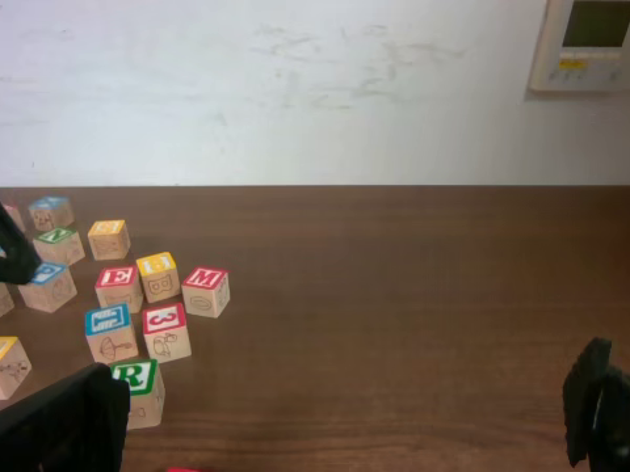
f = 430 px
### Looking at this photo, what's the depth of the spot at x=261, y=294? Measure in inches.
15.9

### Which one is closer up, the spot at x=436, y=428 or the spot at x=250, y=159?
spot at x=436, y=428

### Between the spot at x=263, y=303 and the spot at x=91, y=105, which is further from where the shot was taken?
spot at x=91, y=105

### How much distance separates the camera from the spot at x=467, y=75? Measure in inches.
22.5

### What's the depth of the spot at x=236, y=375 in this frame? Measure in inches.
12.5

